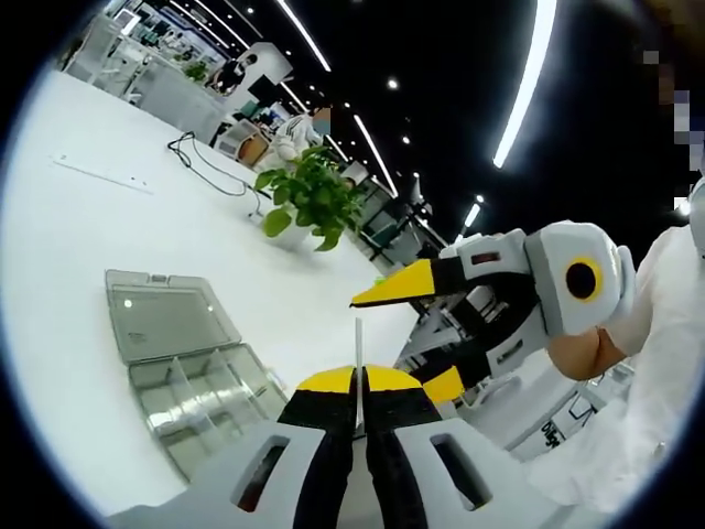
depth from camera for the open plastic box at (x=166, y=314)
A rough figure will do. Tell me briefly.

The estimated depth of the open plastic box at (x=166, y=314) from the camera is 19 centimetres.

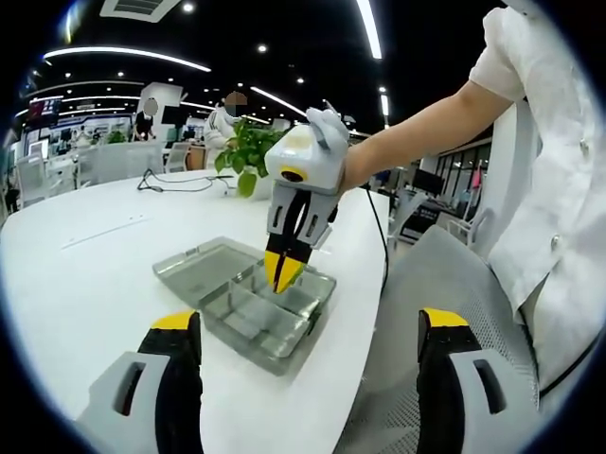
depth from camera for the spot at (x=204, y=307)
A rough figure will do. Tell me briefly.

The estimated depth of the spot at (x=204, y=307) from the camera is 18 centimetres.

